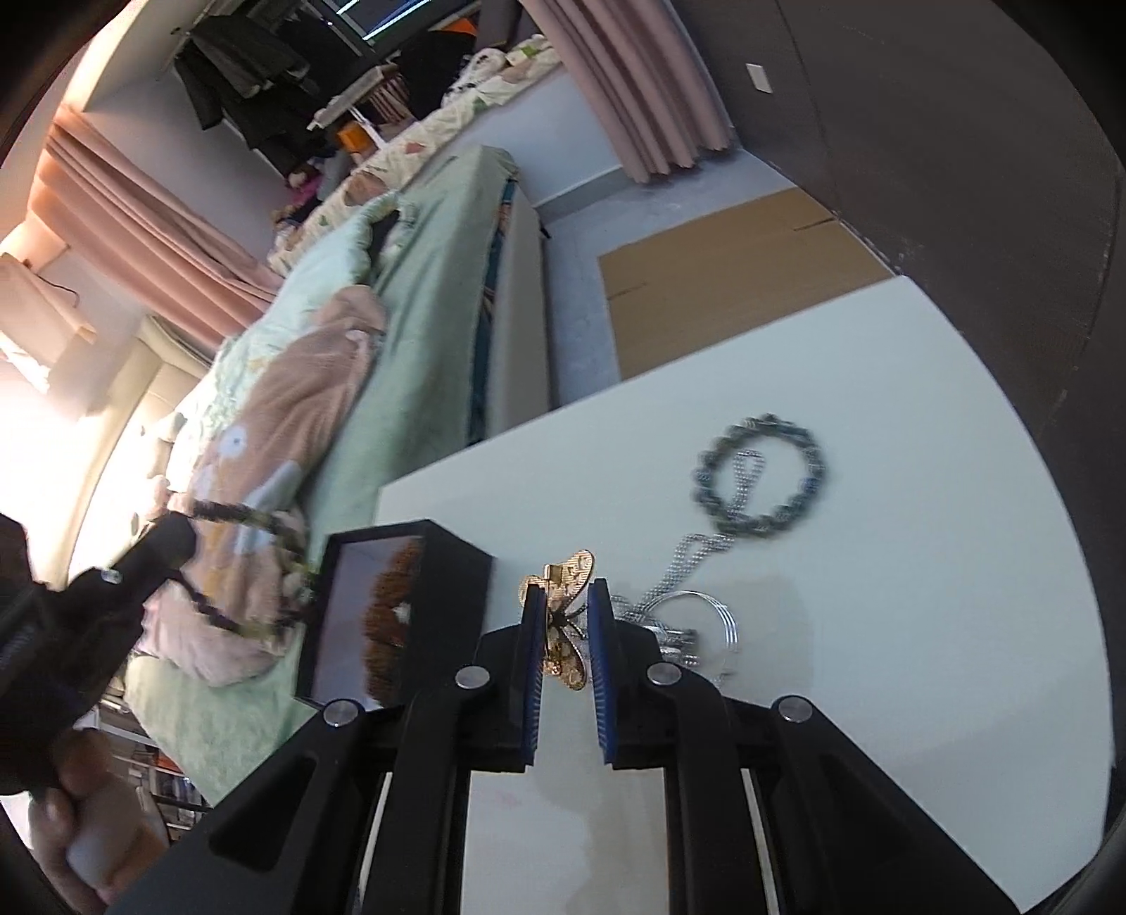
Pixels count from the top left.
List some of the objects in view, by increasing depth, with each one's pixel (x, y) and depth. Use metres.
- brown scrunchie: [386, 635]; 0.188 m
- silver chain necklace: [730, 521]; 0.194 m
- black open box: [446, 602]; 0.219 m
- bed: [462, 358]; 0.587 m
- brown cardboard sheet: [692, 286]; 0.947 m

